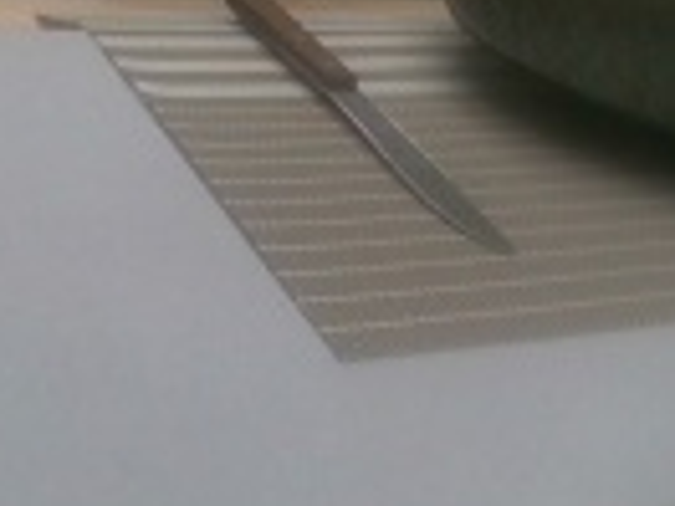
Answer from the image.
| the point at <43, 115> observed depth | 34.2 cm |
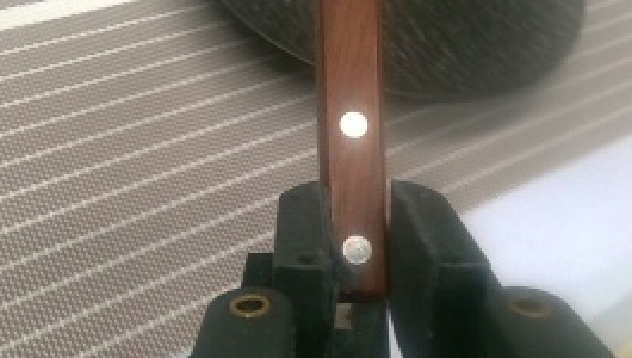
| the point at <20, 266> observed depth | 16.5 cm |
